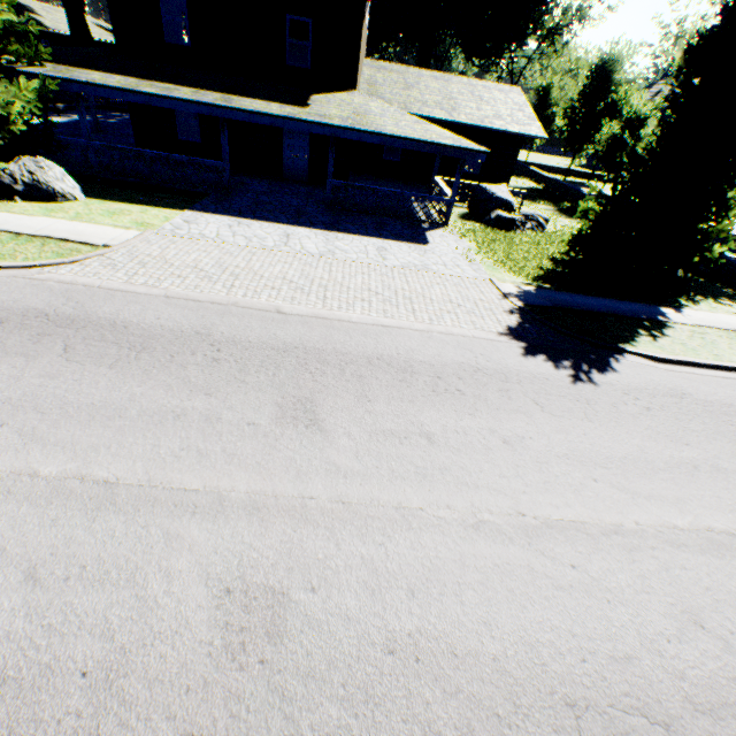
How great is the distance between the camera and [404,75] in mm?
23062

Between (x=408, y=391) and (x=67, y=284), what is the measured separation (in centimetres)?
726

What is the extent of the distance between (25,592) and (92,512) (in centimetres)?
81

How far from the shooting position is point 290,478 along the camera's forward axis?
183 inches

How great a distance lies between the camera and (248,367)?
247 inches

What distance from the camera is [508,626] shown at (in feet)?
12.0

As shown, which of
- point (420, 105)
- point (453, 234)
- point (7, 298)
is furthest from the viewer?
point (420, 105)

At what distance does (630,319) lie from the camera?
1019 centimetres

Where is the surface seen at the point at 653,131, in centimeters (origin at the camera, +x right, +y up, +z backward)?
(985, 814, -1268)

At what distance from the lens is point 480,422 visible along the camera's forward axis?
599cm

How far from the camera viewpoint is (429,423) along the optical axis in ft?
19.0

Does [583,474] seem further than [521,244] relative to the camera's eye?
No

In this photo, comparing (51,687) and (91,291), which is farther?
(91,291)

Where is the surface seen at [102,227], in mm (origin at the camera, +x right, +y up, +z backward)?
(-7175, 3813, -9961)

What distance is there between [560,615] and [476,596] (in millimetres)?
881

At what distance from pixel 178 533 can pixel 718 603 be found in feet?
19.8

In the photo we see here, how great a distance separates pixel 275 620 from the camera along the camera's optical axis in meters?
3.42

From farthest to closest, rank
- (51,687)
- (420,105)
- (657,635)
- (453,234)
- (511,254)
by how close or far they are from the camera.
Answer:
(420,105) > (453,234) > (511,254) > (657,635) > (51,687)

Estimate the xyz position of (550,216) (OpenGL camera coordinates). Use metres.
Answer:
(10.00, 8.30, -20.19)

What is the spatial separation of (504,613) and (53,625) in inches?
163

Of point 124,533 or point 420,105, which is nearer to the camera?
point 124,533

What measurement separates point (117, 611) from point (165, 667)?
0.69 metres

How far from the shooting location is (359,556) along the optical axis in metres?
4.00
